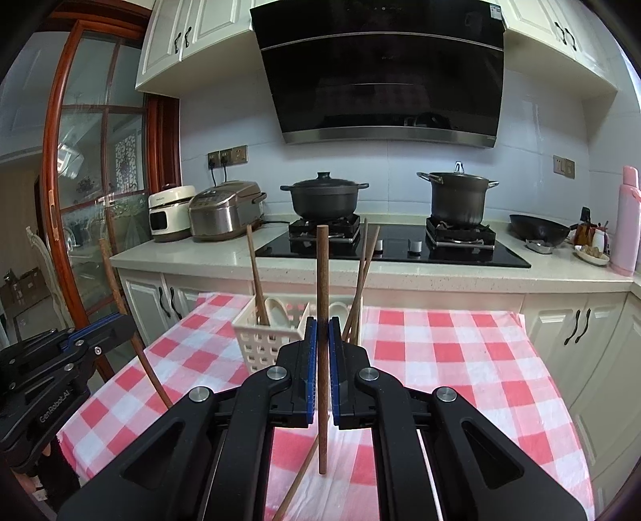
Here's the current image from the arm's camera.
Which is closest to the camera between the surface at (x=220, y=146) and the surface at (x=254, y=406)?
the surface at (x=254, y=406)
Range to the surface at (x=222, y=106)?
41.3 inches
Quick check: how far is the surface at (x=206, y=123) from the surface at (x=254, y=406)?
57.9 inches
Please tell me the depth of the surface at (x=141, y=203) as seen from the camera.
49.1 inches
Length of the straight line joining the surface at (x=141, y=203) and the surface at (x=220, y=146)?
26.7 inches
